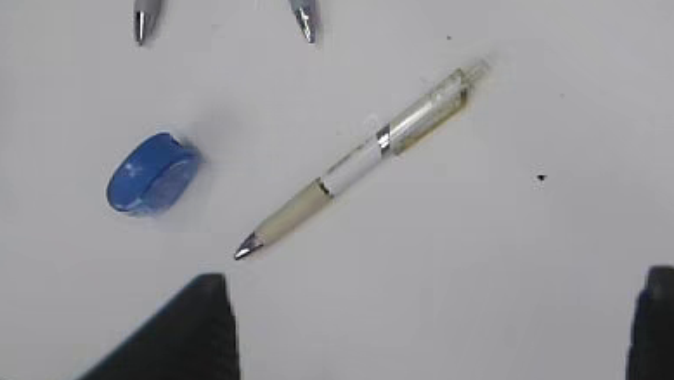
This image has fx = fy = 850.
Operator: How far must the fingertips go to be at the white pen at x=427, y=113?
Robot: I'd put it at 27.9 cm.
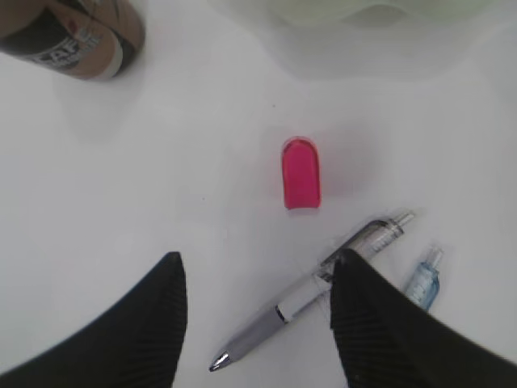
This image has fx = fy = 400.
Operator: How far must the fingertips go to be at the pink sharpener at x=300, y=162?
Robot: I'd put it at 9.0 cm.
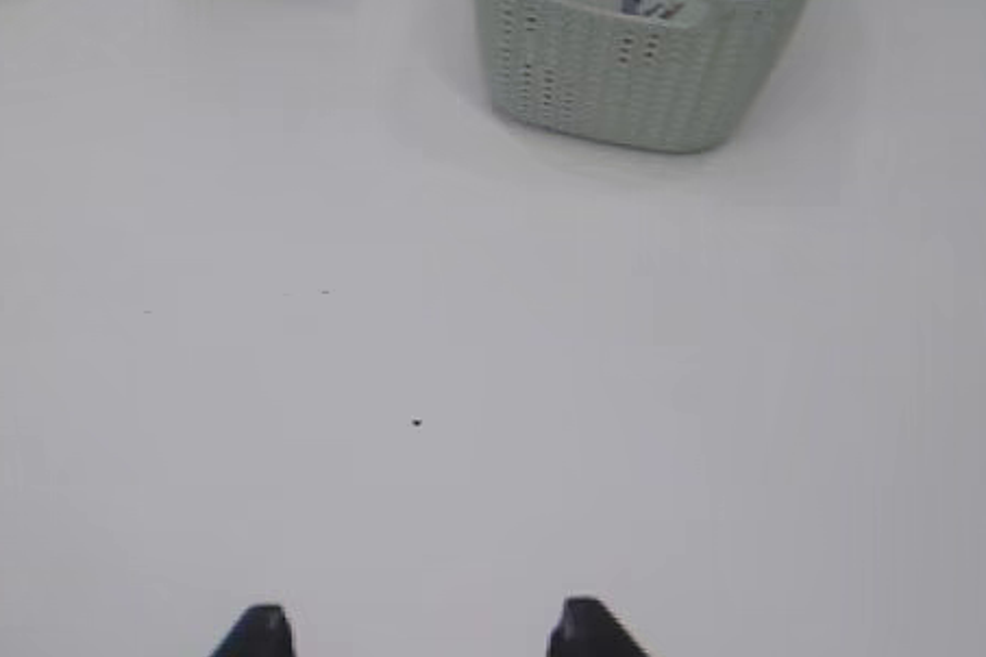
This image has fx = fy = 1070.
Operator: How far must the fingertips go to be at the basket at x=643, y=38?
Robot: I'd put it at 38.9 cm.
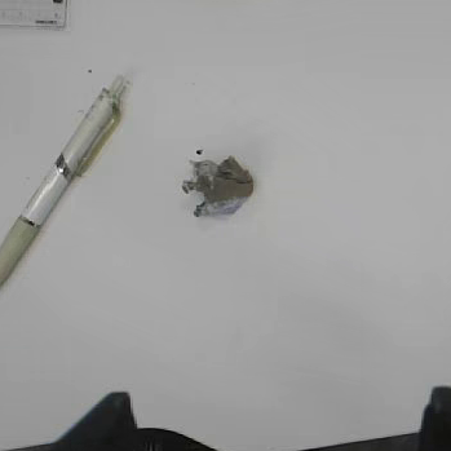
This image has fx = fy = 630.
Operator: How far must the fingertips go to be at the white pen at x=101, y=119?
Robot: I'd put it at 28.0 cm.
